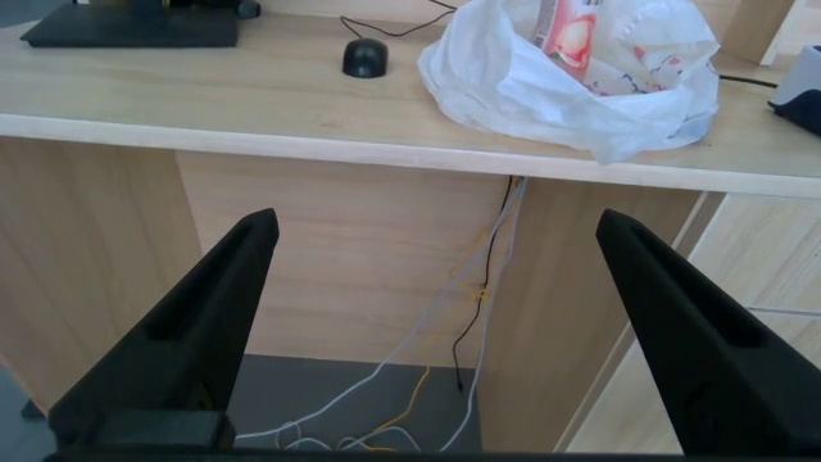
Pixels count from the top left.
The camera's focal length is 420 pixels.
**Question:** Is the measured width of the mouse below 7cm?
**Answer:** yes

**Question:** If the robot picked up the bag near (643,104) and carried it to the mouse, would that object end up farther from the camera or closer to it than where it started?
**Answer:** farther

**Question:** The bag near (643,104): which way does the mouse have to move to get there, right or left?
**Answer:** right

